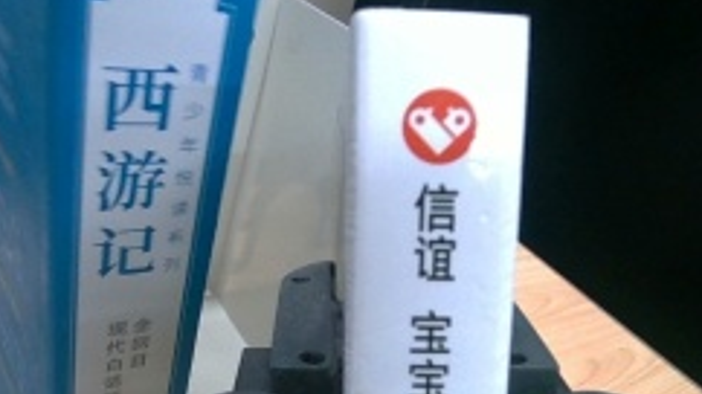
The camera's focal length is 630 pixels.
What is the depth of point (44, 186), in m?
0.09
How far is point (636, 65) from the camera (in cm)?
98.9
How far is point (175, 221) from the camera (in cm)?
10.5
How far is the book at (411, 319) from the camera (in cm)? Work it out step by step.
Actual span ≈ 1.8 cm
Endpoints: (346, 317), (509, 323)
Apparent span = √((509 − 346)² + (323 − 317)²) = 163 px
Distance = focal length × actual span ÷ apparent span = 630 × 1.8 ÷ 163 = 7.0 cm
